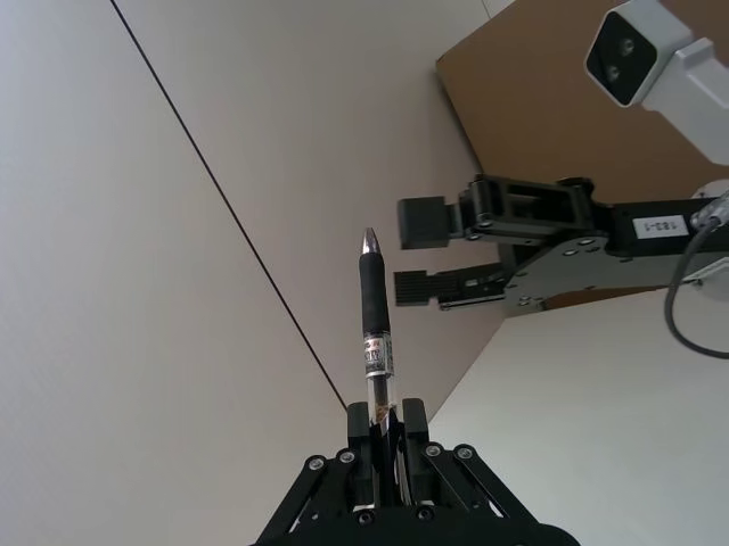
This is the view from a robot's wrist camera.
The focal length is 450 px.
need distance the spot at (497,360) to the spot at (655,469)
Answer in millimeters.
314
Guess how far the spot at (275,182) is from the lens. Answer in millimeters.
602
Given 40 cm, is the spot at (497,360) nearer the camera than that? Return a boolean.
false
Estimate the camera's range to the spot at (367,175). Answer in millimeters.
731
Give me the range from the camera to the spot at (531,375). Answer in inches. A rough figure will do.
27
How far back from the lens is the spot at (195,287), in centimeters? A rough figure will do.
50
